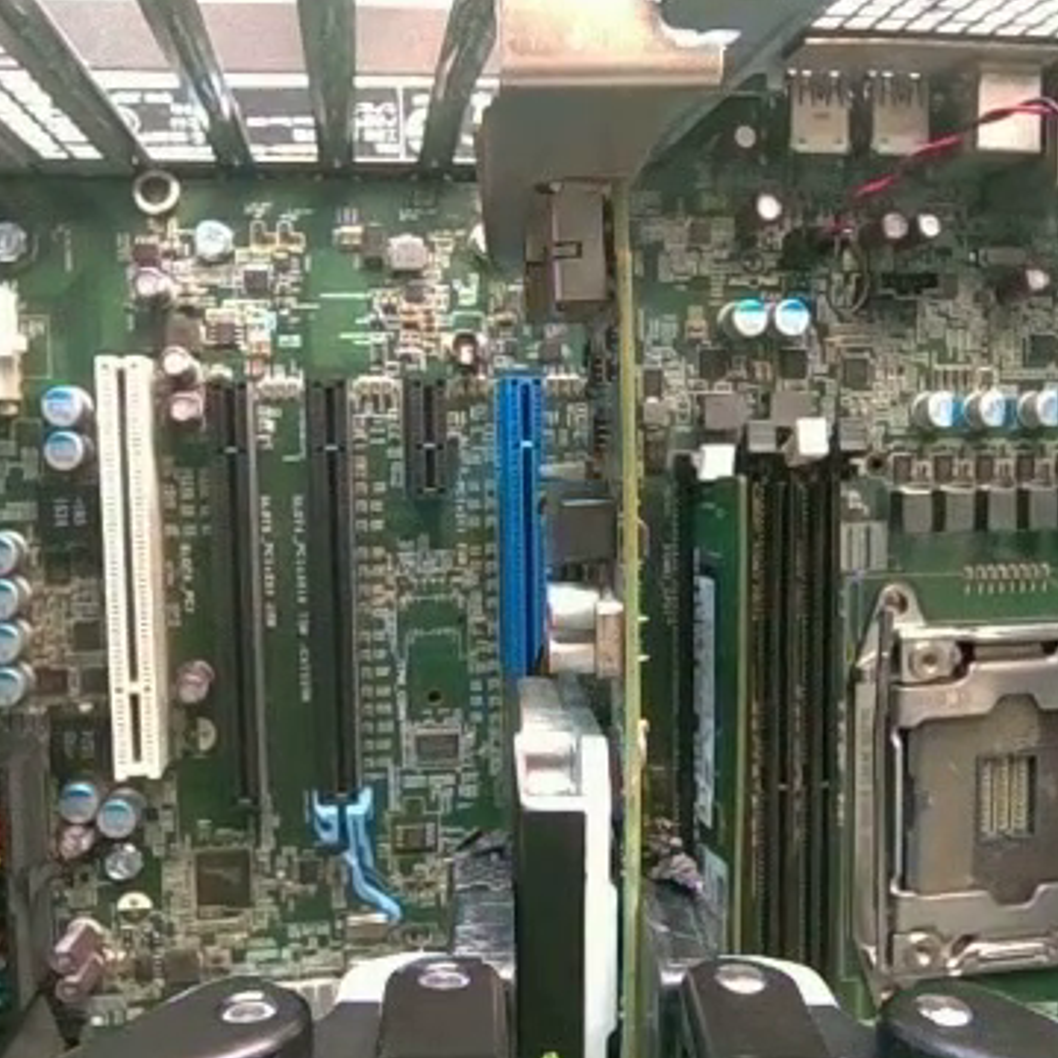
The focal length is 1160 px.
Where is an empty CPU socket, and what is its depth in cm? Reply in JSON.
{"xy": [1000, 786], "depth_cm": 27.4}
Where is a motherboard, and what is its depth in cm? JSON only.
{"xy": [415, 697], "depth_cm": 25.6}
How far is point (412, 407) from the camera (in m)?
0.245
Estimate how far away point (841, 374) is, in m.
0.262
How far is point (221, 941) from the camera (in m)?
0.254
